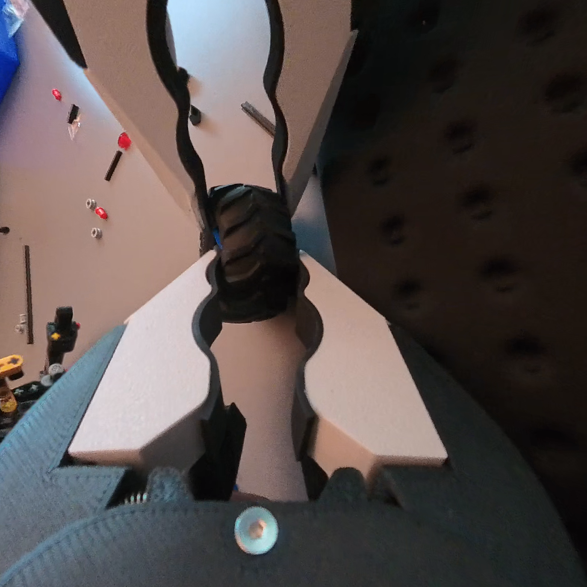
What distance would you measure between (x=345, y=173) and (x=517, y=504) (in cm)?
10.1

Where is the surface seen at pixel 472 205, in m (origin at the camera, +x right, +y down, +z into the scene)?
(0.049, -0.025, 0.103)

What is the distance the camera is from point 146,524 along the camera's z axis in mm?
48

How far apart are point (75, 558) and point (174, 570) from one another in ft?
0.04

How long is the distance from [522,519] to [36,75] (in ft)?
1.55

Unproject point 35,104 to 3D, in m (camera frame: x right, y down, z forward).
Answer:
(-0.259, -0.189, 0.316)

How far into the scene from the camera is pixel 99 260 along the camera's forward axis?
0.23 m

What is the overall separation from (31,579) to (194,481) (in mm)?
113

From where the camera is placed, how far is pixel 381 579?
0.152 ft

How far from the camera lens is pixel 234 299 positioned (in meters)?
0.12

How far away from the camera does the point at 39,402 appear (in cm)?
6.7

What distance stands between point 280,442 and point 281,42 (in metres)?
0.14

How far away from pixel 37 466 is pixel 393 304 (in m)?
0.10

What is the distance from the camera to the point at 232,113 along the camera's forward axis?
0.18 m

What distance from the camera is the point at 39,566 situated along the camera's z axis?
4.3 centimetres

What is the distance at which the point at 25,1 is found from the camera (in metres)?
0.32

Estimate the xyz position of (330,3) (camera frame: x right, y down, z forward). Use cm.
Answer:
(0.8, -7.3, 8.8)

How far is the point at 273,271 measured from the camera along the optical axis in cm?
11.7
